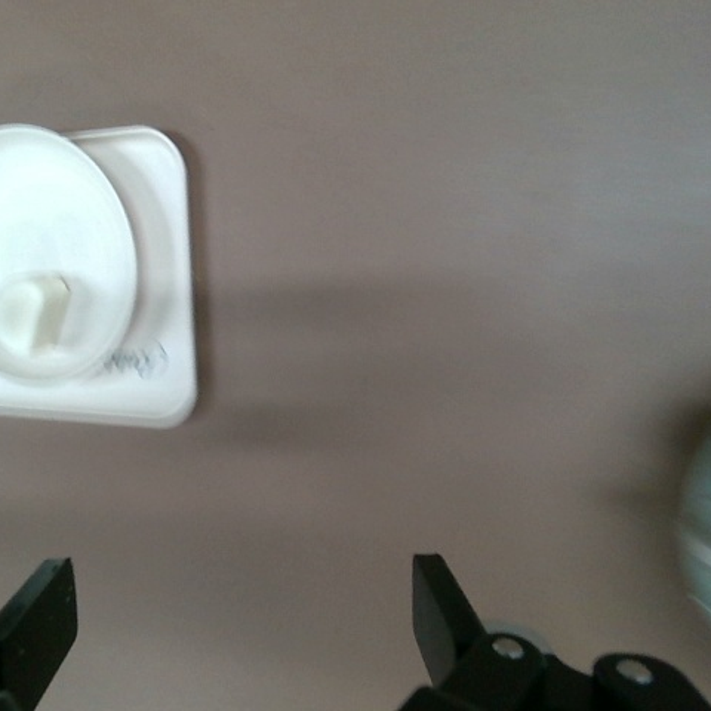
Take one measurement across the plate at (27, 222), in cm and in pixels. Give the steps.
Actual size ≈ 20.2 cm
Opposite edges: (31, 126), (31, 378)
Size in the image = 378 − 126 = 252 px
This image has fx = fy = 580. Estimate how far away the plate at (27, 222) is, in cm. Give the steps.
Depth = focal length × actual size ÷ size in the image = 580 × 20.2 ÷ 252 = 46.5 cm
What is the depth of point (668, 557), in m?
0.362
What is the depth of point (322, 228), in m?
0.394
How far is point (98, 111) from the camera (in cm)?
42.9
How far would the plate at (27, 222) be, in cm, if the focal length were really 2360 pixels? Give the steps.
Depth = focal length × actual size ÷ size in the image = 2360 × 20.2 ÷ 252 = 189.2 cm
